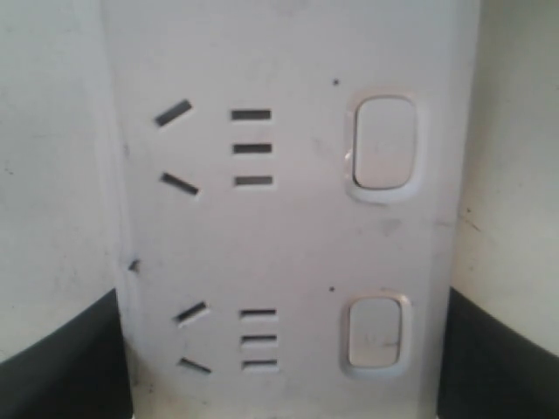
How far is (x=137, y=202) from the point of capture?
8.2cm

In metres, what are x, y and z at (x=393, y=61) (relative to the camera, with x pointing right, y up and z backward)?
(0.020, 0.022, -0.075)

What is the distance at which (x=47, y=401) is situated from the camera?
6.7cm

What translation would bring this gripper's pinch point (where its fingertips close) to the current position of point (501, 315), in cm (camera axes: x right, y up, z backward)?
(6.4, -0.5, -0.7)

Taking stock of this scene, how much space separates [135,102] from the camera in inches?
3.03

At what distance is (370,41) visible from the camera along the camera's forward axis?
0.07 meters

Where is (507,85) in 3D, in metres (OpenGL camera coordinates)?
(0.057, 0.026, -0.108)

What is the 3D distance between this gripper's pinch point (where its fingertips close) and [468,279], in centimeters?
5.3

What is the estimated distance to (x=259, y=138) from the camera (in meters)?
0.08

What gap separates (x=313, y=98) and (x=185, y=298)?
4.8 cm

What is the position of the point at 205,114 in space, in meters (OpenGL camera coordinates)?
(-0.013, 0.014, -0.079)

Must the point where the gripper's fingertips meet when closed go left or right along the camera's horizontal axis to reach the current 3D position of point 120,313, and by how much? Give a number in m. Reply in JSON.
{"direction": "left", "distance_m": 0.035}

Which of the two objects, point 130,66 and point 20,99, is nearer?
point 130,66

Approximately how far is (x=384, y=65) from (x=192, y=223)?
4.7 cm

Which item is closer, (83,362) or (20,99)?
(83,362)

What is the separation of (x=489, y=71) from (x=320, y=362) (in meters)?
0.08

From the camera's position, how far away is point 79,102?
0.352ft

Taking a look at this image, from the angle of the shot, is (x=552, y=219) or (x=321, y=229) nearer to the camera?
(x=321, y=229)

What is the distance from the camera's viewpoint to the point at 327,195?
0.273 feet

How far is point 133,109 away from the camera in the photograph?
0.08 meters

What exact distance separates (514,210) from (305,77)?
2.98 inches

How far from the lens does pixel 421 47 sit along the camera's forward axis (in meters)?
0.07

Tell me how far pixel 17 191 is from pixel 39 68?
33 millimetres

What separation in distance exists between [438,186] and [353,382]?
4.7cm
